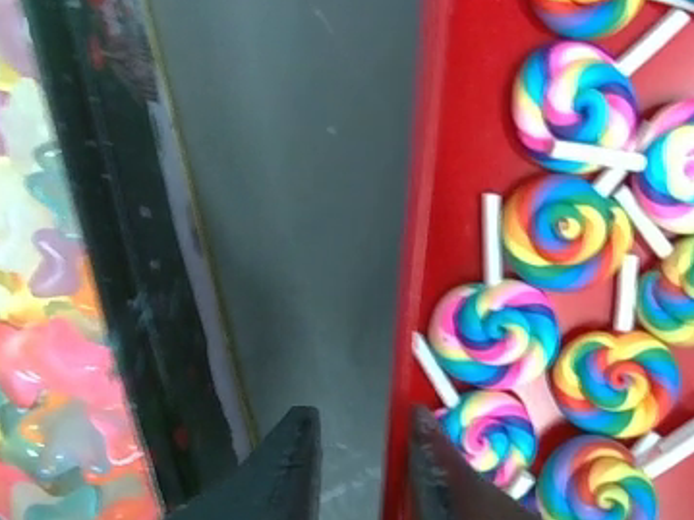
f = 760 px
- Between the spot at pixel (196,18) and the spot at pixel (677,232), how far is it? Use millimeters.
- 114 millimeters
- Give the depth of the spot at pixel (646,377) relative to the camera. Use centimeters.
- 16.3 centimeters
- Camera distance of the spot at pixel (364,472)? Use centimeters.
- 18.0 centimeters
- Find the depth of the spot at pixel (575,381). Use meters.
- 0.164 meters
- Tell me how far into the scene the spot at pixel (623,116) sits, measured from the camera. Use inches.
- 6.1 inches
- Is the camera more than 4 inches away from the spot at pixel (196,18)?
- Yes
